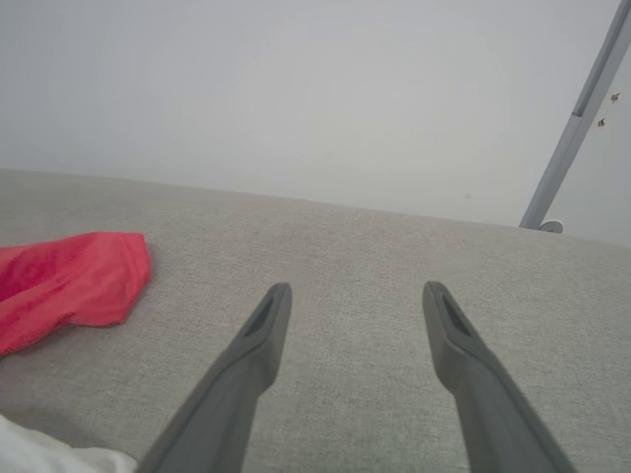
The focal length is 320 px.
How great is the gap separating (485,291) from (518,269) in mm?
58

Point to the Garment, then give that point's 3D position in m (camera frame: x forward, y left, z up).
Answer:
(41,288), at (0.232, 0.184, -0.035)

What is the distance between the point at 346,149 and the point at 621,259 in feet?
1.25

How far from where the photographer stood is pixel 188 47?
456 mm

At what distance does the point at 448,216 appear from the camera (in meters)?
0.55

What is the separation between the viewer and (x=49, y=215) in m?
0.36

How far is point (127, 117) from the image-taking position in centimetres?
53.9

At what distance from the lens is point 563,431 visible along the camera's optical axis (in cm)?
17.7

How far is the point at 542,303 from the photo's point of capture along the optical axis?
0.26 metres

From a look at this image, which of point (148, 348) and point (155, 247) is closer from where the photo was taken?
point (148, 348)

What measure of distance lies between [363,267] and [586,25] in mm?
409

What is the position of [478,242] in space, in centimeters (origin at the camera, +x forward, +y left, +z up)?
(32.9, -17.3, -0.6)

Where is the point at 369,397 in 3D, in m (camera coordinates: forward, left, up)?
(0.195, -0.033, -0.098)

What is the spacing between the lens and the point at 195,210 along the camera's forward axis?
1.181 ft

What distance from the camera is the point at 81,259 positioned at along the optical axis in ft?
0.85

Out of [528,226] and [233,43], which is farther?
[528,226]

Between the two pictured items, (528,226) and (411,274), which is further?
(528,226)

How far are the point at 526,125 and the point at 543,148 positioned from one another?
0.05 metres
